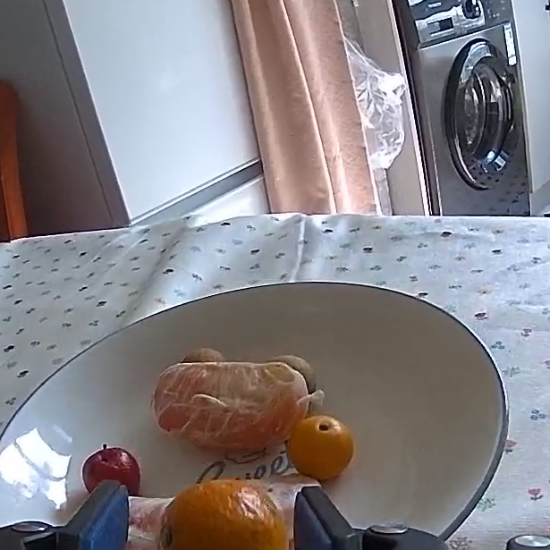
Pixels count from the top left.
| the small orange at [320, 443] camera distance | 25 cm |
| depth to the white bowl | 27 cm |
